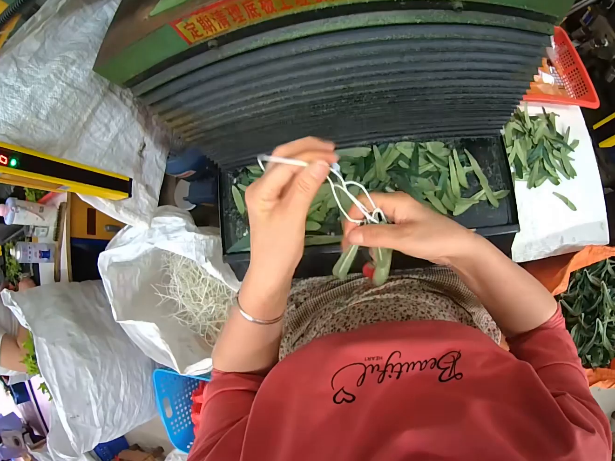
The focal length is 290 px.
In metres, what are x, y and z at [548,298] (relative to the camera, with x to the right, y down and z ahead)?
(0.286, 0.080, 0.246)

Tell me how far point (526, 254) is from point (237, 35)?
53.7 centimetres

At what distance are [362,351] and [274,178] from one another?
7.08 inches

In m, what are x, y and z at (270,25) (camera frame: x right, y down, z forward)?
(-0.037, -0.187, 0.213)

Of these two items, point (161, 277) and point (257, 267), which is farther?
point (161, 277)

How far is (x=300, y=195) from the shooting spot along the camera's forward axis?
0.232 m

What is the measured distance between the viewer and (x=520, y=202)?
0.406 metres

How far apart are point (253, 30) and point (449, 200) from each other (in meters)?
0.359

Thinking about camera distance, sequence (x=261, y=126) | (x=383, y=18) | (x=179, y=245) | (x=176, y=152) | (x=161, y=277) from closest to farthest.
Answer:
(x=383, y=18) < (x=261, y=126) < (x=179, y=245) < (x=176, y=152) < (x=161, y=277)

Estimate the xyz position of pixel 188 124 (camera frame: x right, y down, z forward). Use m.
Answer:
(-0.159, -0.140, 0.341)

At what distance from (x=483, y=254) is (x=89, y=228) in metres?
1.238

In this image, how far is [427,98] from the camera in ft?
1.017

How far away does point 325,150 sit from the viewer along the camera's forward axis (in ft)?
0.744

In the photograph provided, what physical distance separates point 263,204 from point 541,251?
486 millimetres

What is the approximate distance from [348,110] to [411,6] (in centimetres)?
16.9

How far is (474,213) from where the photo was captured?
40.4 centimetres

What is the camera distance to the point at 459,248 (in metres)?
0.247

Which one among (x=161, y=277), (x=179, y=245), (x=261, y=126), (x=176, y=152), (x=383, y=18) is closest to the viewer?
(x=383, y=18)

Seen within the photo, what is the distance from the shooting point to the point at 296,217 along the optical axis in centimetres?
23.6

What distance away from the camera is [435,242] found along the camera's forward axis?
0.248 metres

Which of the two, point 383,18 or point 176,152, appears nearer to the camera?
point 383,18

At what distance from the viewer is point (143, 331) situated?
514mm
